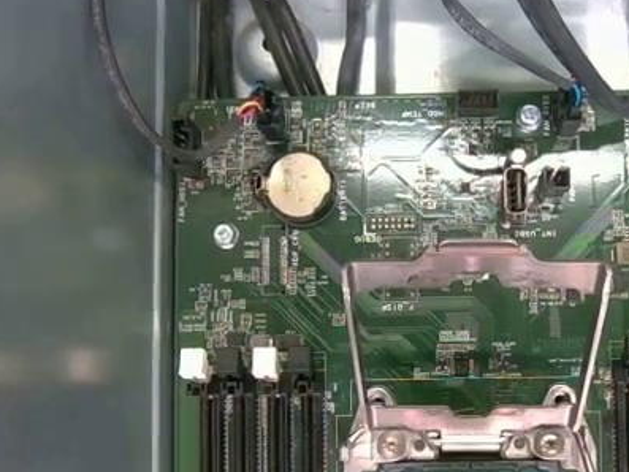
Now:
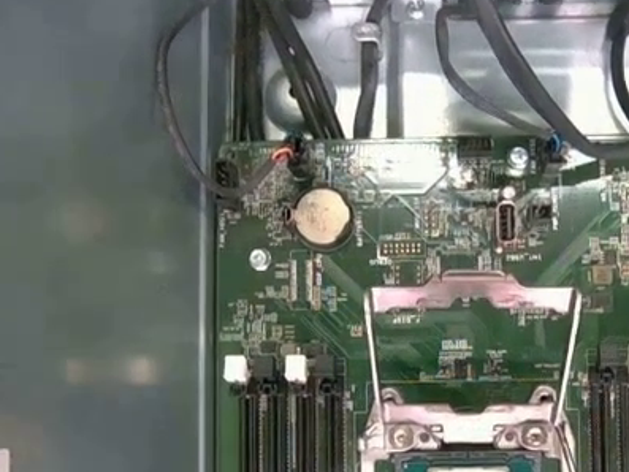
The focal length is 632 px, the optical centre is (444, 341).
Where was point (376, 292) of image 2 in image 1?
[358, 267]
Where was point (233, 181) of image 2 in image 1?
[194, 143]
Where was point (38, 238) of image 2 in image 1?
out of view
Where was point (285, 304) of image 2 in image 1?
[256, 289]
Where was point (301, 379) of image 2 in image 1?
[272, 376]
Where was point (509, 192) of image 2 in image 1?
[518, 155]
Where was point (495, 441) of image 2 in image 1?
[502, 449]
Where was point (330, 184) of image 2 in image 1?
[308, 148]
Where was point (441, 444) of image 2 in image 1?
[438, 453]
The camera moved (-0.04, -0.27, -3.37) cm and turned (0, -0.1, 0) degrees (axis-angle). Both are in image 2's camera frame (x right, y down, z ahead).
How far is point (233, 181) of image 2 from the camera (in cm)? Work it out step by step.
Same point in image 1: (194, 143)
Lens distortion: small
Corrected for the turn = (194, 143) rotated by (0, 0.1, 0) degrees = (195, 143)
Disparity in x = 195 − 233 = -38 px
Pixels from centre = 195 − 444 = -249 px
Depth = (focal length × move right − pixels from centre × move ahead) / disparity = (632 × (-0.04) − (-249) × (-3.37)) / (-38) = (-25.28 − 839.13) / (-38) = -864.41 / (-38) = 22.7 cm
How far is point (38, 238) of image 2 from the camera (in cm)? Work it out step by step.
Same point in image 1: out of view, so can't triangulate
Depth ≈ 13.2 cm
